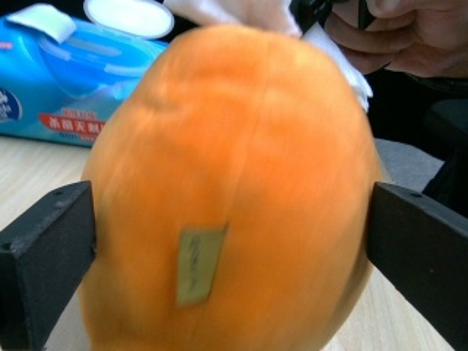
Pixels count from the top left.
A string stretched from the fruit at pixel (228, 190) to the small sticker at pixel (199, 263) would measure 2.0 centimeters.
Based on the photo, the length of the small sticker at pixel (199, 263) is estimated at 1.9 centimeters.
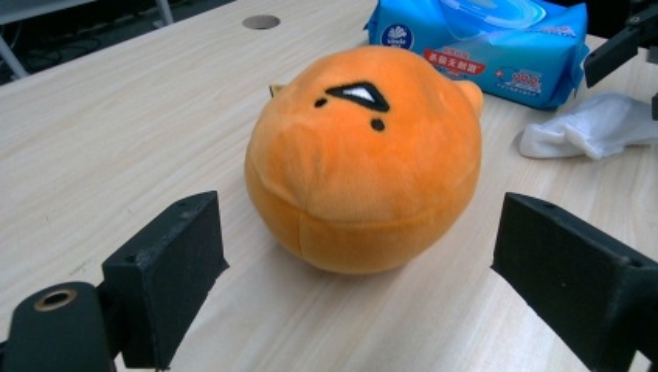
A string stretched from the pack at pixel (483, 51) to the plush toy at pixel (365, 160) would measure 24.6 centimeters.
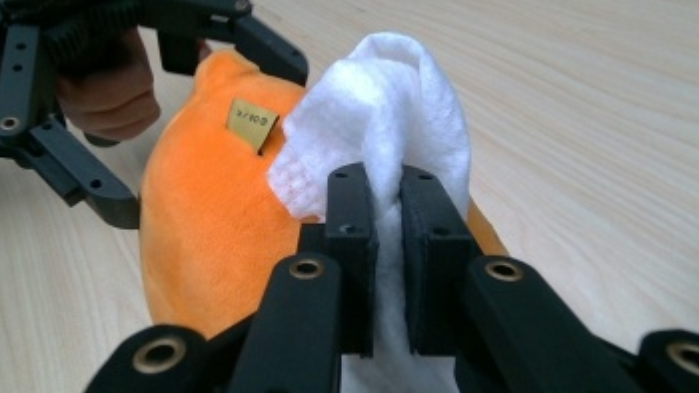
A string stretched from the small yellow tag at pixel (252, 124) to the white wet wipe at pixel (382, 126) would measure 4.3 centimeters.
